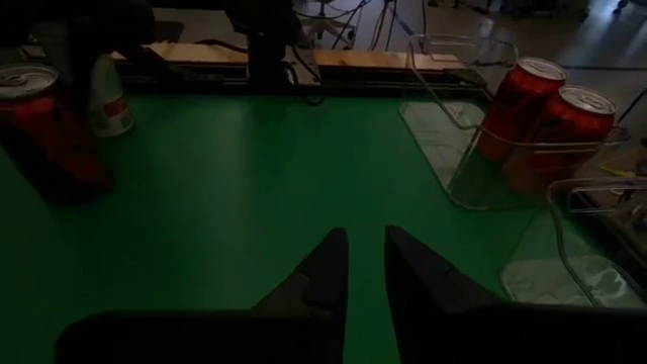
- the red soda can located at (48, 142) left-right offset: left 244 mm
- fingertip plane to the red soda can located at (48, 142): 169 mm
